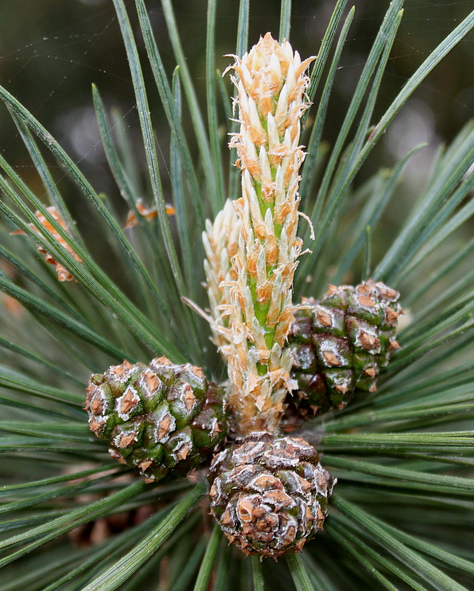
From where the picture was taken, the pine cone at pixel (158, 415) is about 13cm away.
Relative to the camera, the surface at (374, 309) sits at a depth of 14cm.
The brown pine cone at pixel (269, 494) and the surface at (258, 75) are 6cm apart.
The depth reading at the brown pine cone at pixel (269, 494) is 12cm.
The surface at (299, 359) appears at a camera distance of 14cm.
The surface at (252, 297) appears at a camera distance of 13cm.
